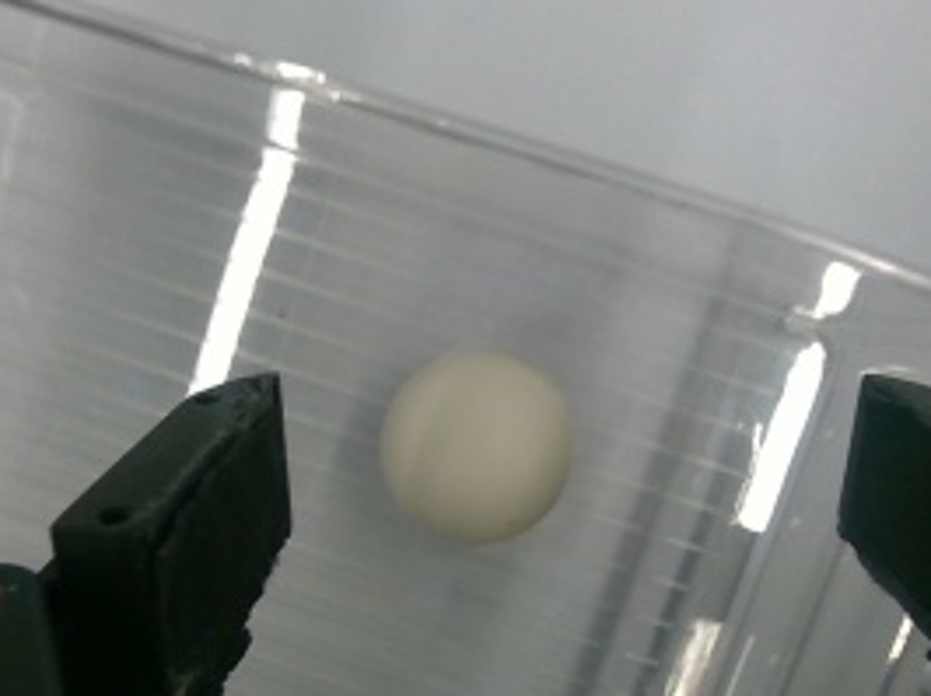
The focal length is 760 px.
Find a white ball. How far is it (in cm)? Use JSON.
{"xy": [477, 431], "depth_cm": 16.3}
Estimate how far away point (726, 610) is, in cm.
19.9
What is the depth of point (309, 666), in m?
0.21
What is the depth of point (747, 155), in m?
0.18
